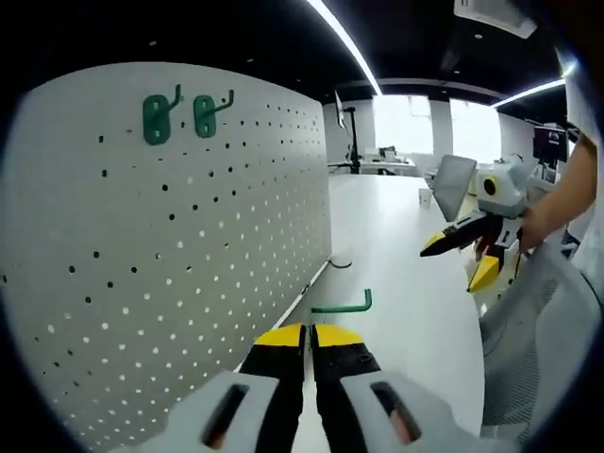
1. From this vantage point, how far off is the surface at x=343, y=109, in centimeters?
184.9 centimeters from the camera.
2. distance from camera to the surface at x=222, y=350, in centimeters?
It's 20.2 centimeters away.
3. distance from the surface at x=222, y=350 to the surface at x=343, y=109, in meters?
Around 2.261 meters, point to point.
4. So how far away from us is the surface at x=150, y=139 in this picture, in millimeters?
110 millimeters or so.
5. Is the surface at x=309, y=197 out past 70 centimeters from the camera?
no
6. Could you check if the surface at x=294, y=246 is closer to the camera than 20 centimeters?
no
